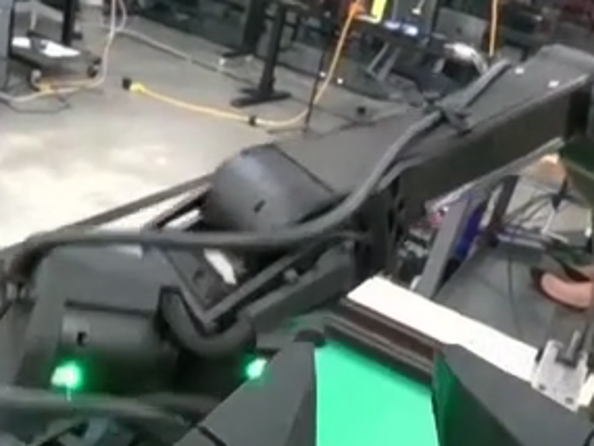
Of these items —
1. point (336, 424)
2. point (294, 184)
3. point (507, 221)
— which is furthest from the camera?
point (507, 221)

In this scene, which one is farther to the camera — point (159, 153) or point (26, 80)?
point (26, 80)

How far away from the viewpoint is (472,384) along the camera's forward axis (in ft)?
0.287

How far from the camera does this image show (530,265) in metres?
2.632

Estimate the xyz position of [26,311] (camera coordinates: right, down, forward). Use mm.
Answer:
(-102, 34, 255)

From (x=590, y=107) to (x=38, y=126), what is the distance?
10.819 feet

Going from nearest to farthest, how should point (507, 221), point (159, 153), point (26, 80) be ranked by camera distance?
point (507, 221), point (159, 153), point (26, 80)

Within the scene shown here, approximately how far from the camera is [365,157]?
0.961ft

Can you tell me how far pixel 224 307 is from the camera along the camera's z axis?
0.257 meters

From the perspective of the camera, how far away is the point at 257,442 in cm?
7.1

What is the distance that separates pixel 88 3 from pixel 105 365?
17.602 ft

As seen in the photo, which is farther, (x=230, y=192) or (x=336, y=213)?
(x=230, y=192)

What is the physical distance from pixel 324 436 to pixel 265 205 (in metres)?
0.352

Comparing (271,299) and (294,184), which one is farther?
(294,184)

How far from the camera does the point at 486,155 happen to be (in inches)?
12.60

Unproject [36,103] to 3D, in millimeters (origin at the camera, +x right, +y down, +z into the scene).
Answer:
(-1353, -620, 3571)

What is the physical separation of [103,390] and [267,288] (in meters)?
0.072

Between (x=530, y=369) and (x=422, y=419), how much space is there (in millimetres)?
195

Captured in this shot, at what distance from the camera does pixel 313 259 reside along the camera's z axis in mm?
268

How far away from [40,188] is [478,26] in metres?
2.871

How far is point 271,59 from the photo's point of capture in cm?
468.3

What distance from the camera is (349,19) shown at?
3.967 m

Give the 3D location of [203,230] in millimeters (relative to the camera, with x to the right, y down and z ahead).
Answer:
(-40, 3, 294)
